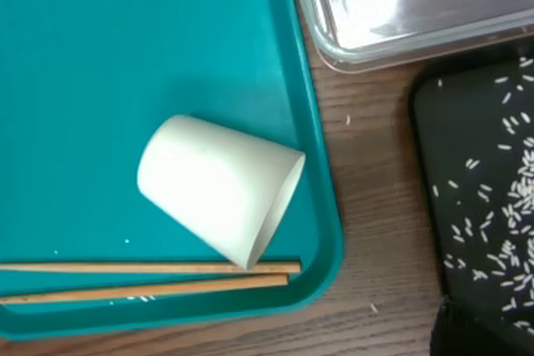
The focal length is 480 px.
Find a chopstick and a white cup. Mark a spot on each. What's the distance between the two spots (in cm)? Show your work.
Chopstick: at (269, 280), depth: about 32.3 cm
White cup: at (216, 175), depth: about 27.5 cm
Gap in the image plane: about 8.3 cm
Depth gap = 32.3 - 27.5 = 4.8 cm
Straight-line distance = sqrt(gap in the image plane^2 + depth gap^2) = sqrt(8.3^2 + 4.8^2) = 9.6 cm
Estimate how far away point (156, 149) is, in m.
0.297
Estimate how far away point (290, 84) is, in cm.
31.0
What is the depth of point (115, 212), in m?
0.356
